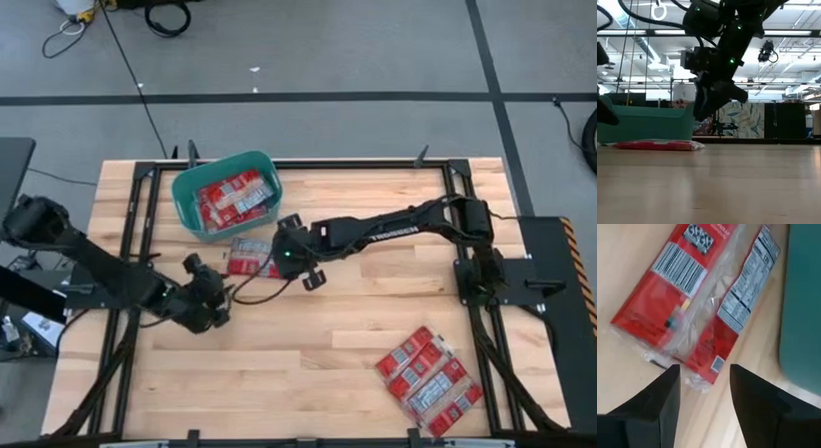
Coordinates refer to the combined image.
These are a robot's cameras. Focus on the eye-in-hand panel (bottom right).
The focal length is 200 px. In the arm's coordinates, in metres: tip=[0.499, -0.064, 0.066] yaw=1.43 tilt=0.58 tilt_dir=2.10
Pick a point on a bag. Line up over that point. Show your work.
Bag: at (696, 292)
Going straight down, the gripper lands at: (670, 360)
Offset right in the picture: about 0.022 m
Offset up in the picture: about 0.055 m
Picture right, in the arm's axes = (cos(yaw), sin(yaw)) = (cos(1.43), sin(1.43)) = (0.140, 0.990)
Picture up, in the arm's axes = (-sin(yaw), cos(yaw)) = (-0.990, 0.140)
Move = offset right * picture right + offset up * picture up = 0.022 * (0.140, 0.990) + 0.055 * (-0.990, 0.140) = (-0.051, 0.029) m
New position = tip + move = (0.499, -0.064) + (-0.051, 0.029) = (0.448, -0.035) m
Length of the move = sqrt((-0.051)^2 + 0.029^2) = 0.059 m
Lined up before moving (within 0.02 m)? 0.059 >= 0.02, so no
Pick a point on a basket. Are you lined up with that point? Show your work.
Basket: at (814, 311)
Going straight down, the gripper lands at: (670, 360)
Offset right in the picture: about 0.122 m
Offset up in the picture: about 0.040 m
Picture right, in the arm's axes = (cos(yaw), sin(yaw)) = (cos(1.43), sin(1.43)) = (0.140, 0.990)
Picture up, in the arm's axes = (-sin(yaw), cos(yaw)) = (-0.990, 0.140)
Move = offset right * picture right + offset up * picture up = 0.122 * (0.140, 0.990) + 0.040 * (-0.990, 0.140) = (-0.023, 0.126) m
New position = tip + move = (0.499, -0.064) + (-0.023, 0.126) = (0.476, 0.062) m
Length of the move = sqrt((-0.023)^2 + 0.126^2) = 0.128 m
Lined up (within 0.02 m)? 0.128 >= 0.02, so no
